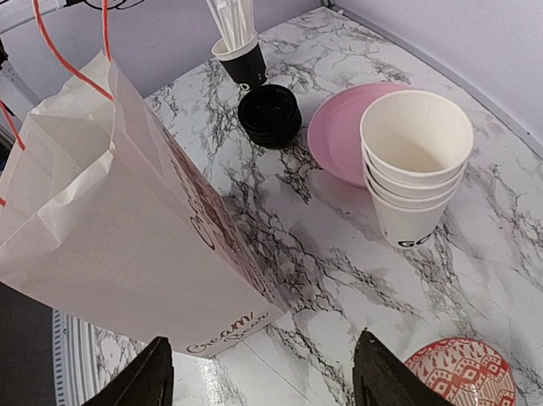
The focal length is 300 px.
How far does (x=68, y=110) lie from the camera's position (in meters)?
0.26

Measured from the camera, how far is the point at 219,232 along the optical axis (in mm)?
254

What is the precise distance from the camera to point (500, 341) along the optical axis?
0.23 m

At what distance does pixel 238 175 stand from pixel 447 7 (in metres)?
0.44

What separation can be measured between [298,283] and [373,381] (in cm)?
26.6

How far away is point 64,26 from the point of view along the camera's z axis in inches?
21.70

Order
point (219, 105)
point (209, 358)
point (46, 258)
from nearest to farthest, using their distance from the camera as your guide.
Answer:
point (46, 258) → point (209, 358) → point (219, 105)

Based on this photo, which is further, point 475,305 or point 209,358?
point 209,358

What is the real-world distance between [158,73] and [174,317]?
74.0 centimetres

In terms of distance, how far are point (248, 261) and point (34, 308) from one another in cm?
51.7

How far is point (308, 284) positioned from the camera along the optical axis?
336 millimetres

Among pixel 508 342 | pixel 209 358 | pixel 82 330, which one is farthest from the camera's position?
pixel 82 330

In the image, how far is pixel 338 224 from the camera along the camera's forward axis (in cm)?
36.3

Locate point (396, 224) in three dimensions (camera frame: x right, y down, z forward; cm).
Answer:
(11.5, 2.0, 26.2)

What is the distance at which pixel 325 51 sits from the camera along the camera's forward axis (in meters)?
0.57

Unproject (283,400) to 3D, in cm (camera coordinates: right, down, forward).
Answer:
(1.5, 20.6, 27.2)

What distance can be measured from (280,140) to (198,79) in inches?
14.76

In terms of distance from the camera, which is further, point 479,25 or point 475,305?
point 479,25

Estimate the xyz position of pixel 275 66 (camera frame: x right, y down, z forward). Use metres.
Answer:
(0.011, -0.290, 0.600)

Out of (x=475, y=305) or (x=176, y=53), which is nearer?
(x=475, y=305)

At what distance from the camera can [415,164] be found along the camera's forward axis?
0.26 m

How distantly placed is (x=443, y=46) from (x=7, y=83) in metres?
0.82

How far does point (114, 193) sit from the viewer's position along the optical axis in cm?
12.6
